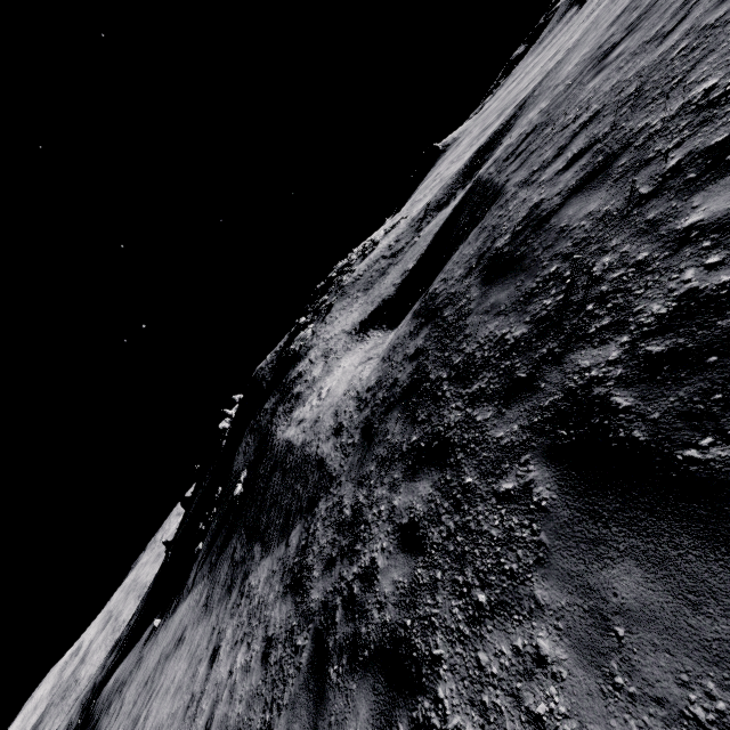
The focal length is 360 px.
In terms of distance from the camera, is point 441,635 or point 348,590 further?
point 348,590

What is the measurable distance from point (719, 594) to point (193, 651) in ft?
44.9

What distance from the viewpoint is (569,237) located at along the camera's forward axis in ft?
14.1

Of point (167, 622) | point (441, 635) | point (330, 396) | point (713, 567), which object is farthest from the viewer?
point (167, 622)

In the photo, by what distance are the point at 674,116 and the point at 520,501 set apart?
13.8ft

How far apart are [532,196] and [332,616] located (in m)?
7.10

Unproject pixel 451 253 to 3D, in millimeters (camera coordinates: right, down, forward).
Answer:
(2719, -3511, 11523)

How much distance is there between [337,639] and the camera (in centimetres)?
428

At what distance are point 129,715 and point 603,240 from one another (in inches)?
802

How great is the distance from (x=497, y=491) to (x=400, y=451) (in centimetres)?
250

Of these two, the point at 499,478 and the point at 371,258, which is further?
the point at 371,258

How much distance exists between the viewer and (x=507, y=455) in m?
3.30

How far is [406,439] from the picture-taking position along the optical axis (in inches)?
221

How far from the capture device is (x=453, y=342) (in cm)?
594

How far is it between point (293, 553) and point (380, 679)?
5054 millimetres

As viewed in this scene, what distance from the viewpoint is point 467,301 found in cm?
639

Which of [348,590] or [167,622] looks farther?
[167,622]

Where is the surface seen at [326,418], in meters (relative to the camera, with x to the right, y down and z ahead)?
(-1.26, 1.75, 12.02)

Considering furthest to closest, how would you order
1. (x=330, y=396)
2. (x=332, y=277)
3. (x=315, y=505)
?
(x=332, y=277) > (x=330, y=396) > (x=315, y=505)

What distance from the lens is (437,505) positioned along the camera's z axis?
3.90m

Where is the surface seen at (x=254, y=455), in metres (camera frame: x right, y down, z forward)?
(-7.14, 5.88, 23.69)

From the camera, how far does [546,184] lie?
596 centimetres

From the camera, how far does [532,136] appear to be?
9.04m
